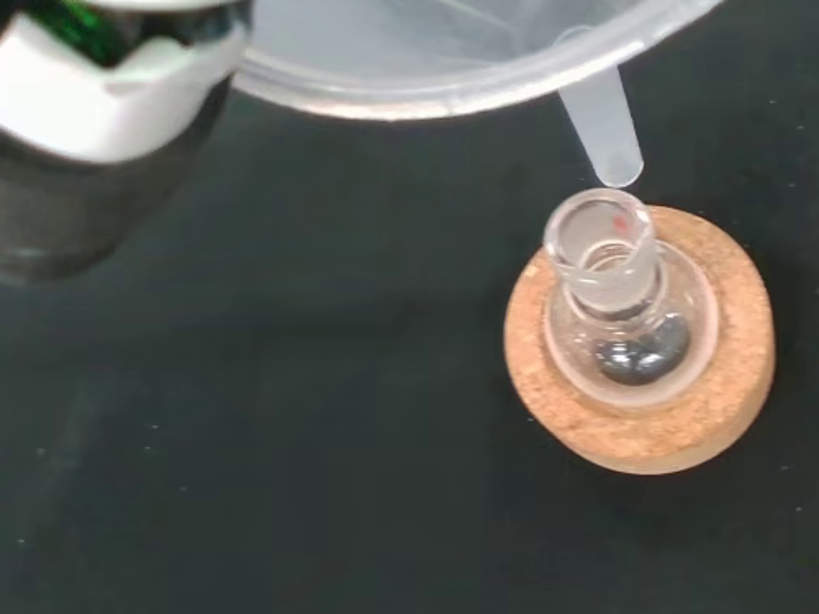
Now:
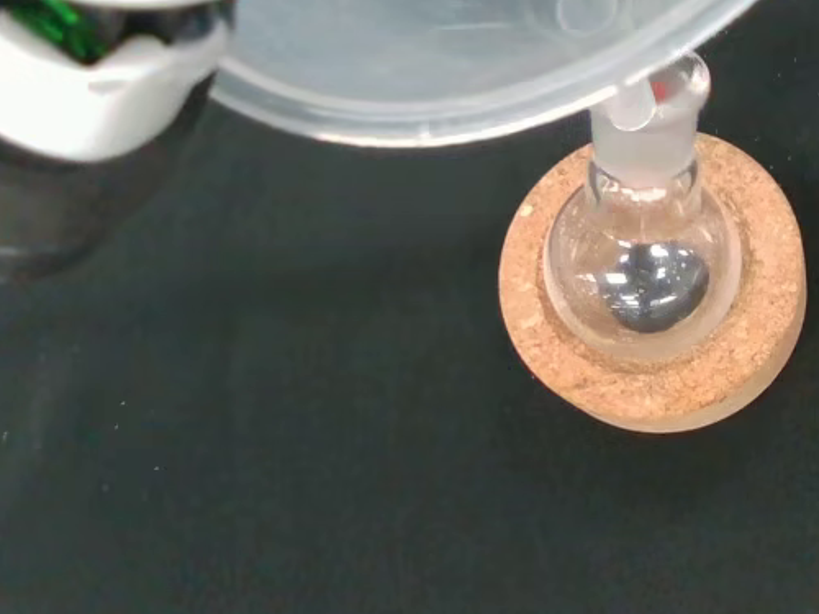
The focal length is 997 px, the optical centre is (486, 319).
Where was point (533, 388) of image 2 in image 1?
[531, 429]
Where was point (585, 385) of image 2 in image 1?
[578, 426]
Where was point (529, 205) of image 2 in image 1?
[534, 266]
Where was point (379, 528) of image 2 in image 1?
[386, 554]
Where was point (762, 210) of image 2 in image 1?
[737, 282]
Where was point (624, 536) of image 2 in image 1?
[608, 567]
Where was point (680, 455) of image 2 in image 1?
[660, 496]
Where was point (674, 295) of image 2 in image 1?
[658, 352]
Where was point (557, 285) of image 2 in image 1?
[556, 338]
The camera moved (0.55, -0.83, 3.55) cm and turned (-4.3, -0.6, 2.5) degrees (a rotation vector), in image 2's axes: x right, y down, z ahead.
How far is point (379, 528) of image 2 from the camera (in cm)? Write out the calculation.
Match in image 1: (386, 554)
Lens distortion: small
Without the rotation = (386, 554) rotated by (4.3, 0.6, -2.5) degrees = (406, 480)
Parallax in y = 480 - 528 = -48 px
Pixels from centre = 480 - 319 = 161 px
Depth = (focal length * move down - pixels from centre * move ahead) / parallax = (997 * (-0.83) - 161 * 3.55) / (-48) = (-827.51 - 571.55) / (-48) = -1399.06 / (-48) = 29.1 cm
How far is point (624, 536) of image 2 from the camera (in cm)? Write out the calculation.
Match in image 1: (608, 567)
Lens distortion: small
Without the rotation = (608, 567) rotated by (4.3, 0.6, -2.5) degrees = (626, 483)
Parallax in y = 483 - 536 = -53 px
Pixels from centre = 483 - 319 = 164 px
Depth = (focal length * move down - pixels from centre * move ahead) / parallax = (997 * (-0.83) - 164 * 3.55) / (-53) = (-827.51 - 582.2) / (-53) = -1409.71 / (-53) = 26.6 cm
